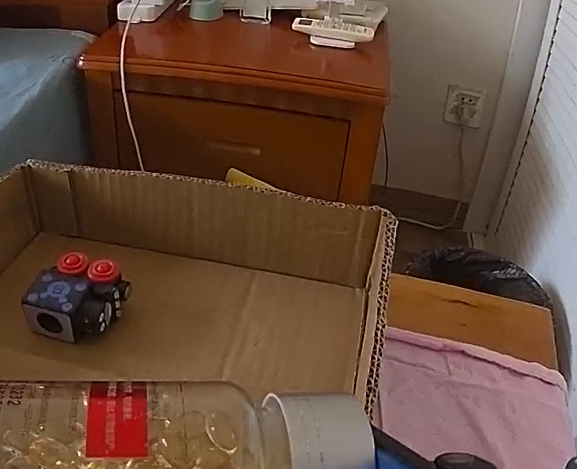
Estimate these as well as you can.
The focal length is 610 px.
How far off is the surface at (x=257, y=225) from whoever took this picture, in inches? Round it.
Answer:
15
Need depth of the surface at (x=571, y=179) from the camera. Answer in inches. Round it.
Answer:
37
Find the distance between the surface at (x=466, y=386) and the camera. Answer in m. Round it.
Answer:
0.36
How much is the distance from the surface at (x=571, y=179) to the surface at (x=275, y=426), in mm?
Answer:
963
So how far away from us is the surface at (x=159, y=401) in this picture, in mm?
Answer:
109
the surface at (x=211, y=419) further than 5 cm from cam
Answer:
Yes
